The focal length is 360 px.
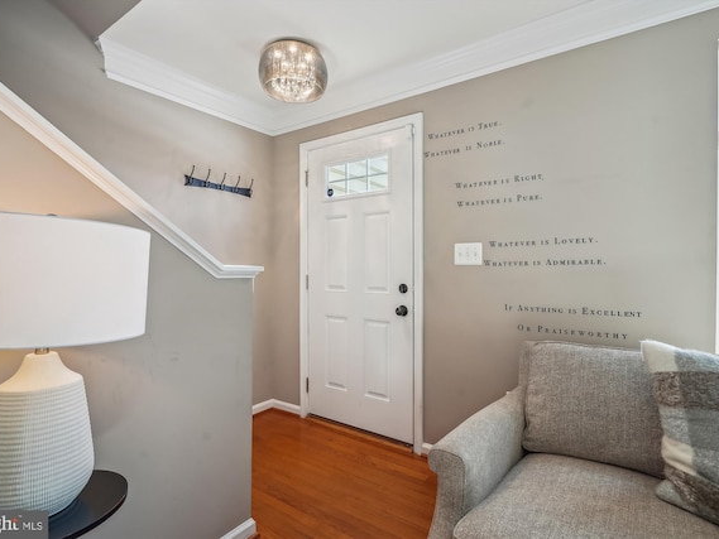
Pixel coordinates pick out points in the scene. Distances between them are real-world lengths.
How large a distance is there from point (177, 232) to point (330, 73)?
161 cm

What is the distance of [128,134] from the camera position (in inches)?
86.7

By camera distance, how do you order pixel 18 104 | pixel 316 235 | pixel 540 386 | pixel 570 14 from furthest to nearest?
pixel 316 235
pixel 570 14
pixel 540 386
pixel 18 104

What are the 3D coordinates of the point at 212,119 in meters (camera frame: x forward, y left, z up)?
(2.65, 1.06, 1.09)

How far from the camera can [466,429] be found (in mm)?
1249

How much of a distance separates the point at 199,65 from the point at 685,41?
2.55 metres

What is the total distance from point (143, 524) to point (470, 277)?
1839 mm

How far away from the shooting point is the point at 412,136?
2313 millimetres

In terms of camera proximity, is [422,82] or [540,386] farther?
[422,82]

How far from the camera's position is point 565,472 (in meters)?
1.24

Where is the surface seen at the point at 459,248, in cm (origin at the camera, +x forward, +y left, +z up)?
(215, -60, 13)

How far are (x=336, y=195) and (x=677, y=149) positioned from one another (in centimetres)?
192

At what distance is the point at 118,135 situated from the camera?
2.16 meters

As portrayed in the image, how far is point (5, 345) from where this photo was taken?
2.31 ft

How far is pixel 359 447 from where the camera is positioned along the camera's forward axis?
2.36 metres

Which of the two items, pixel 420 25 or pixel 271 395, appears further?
pixel 271 395

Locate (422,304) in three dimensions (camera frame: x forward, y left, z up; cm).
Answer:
(228, -40, -22)

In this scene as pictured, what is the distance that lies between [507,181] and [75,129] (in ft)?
7.75

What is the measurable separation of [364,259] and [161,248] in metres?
1.44

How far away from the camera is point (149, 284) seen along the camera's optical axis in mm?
1287

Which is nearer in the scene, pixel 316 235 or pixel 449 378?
pixel 449 378

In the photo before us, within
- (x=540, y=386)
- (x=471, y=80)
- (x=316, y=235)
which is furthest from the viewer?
(x=316, y=235)

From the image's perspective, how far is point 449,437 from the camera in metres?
1.21
